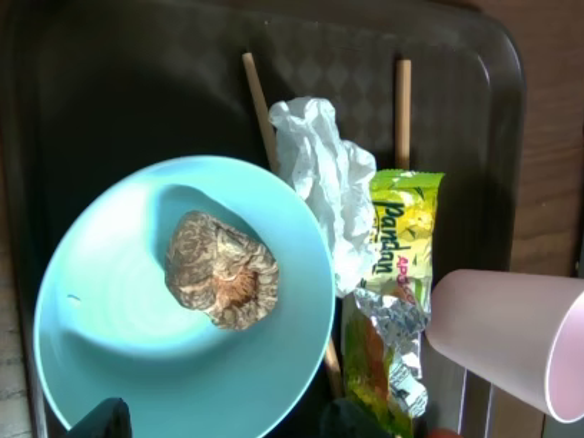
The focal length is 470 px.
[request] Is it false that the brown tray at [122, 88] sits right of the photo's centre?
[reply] yes
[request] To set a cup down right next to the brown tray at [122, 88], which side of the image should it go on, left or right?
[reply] left
